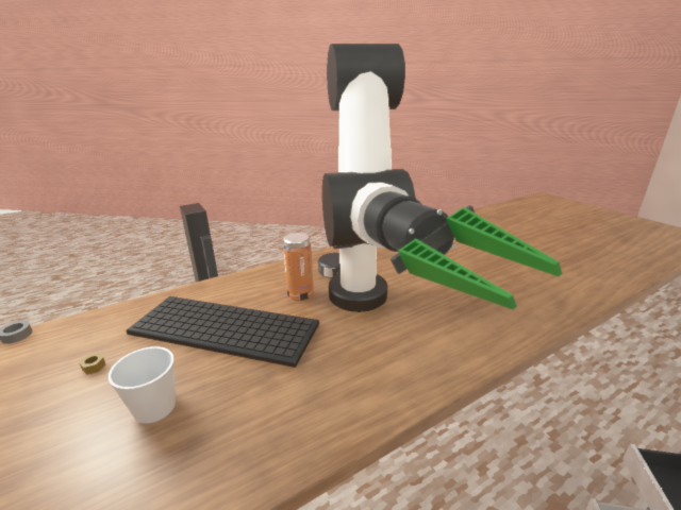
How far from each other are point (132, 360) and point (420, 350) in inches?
18.93

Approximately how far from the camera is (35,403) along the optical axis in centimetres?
58.6

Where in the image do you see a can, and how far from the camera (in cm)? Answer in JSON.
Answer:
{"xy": [329, 265], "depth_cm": 92.1}

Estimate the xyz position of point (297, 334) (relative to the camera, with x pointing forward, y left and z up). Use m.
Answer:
(0.707, 0.082, -0.151)

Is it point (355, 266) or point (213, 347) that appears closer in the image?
point (213, 347)

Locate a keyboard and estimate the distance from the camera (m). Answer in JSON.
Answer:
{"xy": [228, 329], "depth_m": 0.721}

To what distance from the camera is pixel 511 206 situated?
1408 millimetres

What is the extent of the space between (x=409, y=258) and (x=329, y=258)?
2.023ft

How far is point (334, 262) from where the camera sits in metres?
0.931

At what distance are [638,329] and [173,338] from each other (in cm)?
244.5

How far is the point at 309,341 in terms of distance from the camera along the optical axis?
704 millimetres

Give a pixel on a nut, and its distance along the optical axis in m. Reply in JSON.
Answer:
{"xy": [93, 363], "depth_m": 0.641}

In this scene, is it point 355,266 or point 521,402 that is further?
point 521,402

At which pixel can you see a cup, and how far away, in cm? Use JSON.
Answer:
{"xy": [151, 394], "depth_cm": 52.2}

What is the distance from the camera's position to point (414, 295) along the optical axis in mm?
854

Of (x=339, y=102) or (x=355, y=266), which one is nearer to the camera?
(x=339, y=102)

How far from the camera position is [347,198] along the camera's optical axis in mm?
473

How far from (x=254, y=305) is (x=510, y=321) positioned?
54.2 centimetres

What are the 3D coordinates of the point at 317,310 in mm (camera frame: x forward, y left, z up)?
(805, 50, -121)

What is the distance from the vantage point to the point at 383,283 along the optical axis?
0.839m

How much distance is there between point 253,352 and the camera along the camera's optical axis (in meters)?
0.667
